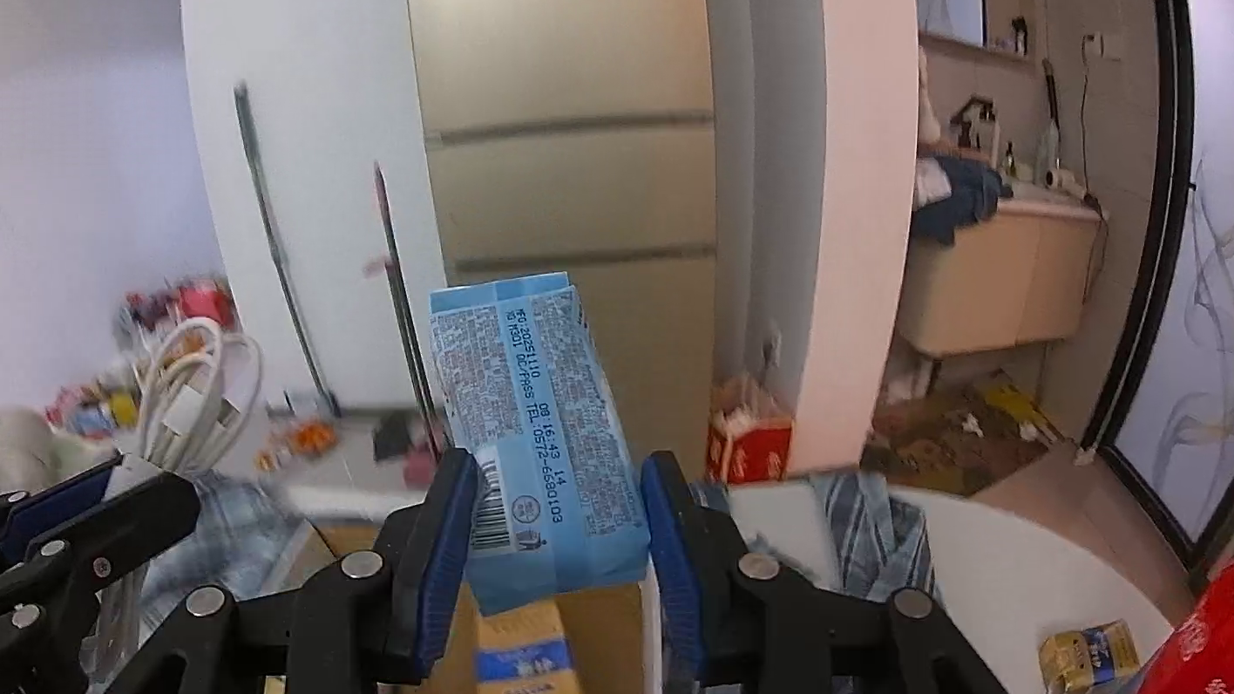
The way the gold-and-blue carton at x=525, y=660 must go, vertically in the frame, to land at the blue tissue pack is up.
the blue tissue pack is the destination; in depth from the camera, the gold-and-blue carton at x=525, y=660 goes closer
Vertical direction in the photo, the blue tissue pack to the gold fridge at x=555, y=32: up.
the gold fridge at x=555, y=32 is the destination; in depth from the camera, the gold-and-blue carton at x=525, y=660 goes farther
